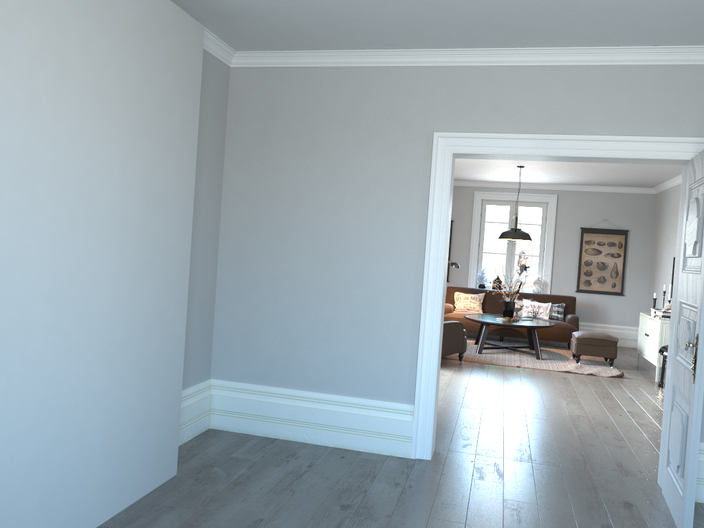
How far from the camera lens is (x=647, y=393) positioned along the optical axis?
22.1ft

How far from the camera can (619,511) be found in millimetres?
3460

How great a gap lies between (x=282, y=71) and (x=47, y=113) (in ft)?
7.36

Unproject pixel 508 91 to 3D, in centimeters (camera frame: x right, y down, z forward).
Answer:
(102, -110, 399)

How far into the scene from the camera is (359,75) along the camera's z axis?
4.23 meters

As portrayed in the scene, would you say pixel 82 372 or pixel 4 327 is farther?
pixel 82 372

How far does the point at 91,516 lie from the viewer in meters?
2.83

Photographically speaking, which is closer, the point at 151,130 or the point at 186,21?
the point at 151,130

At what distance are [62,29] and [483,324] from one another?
7882mm

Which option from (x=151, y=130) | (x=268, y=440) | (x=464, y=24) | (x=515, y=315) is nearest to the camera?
(x=151, y=130)

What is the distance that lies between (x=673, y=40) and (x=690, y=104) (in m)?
0.40

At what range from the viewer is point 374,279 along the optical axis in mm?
4214

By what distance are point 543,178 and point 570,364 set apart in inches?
129

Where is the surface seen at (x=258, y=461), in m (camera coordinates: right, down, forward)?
(-0.59, 1.28, 3.86)

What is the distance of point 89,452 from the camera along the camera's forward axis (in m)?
2.77

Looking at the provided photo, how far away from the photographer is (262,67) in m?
4.41

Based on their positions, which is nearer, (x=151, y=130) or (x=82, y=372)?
(x=82, y=372)

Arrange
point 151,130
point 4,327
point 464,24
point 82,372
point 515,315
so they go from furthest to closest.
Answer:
1. point 515,315
2. point 464,24
3. point 151,130
4. point 82,372
5. point 4,327

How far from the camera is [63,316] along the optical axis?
8.36 feet

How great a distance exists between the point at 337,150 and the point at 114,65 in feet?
5.92

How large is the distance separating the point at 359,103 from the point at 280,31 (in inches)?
28.2

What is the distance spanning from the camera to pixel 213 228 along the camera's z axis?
173 inches

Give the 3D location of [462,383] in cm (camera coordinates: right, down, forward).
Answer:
(119, 134, 660)
